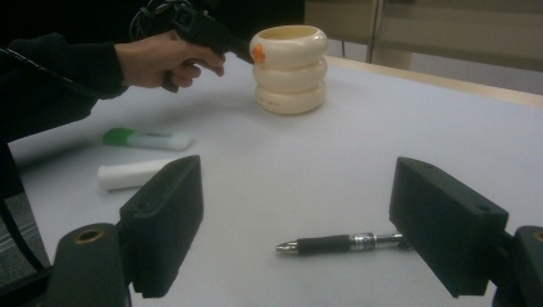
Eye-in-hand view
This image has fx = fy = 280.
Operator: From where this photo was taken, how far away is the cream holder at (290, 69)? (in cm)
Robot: 35.2 cm
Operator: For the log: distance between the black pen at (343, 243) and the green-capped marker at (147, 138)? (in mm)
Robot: 264 mm
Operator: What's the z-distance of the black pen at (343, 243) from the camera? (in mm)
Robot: 204 mm
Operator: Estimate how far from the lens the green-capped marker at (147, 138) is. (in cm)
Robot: 34.5 cm
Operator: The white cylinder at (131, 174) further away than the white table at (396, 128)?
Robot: no
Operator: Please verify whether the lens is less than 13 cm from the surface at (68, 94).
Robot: no
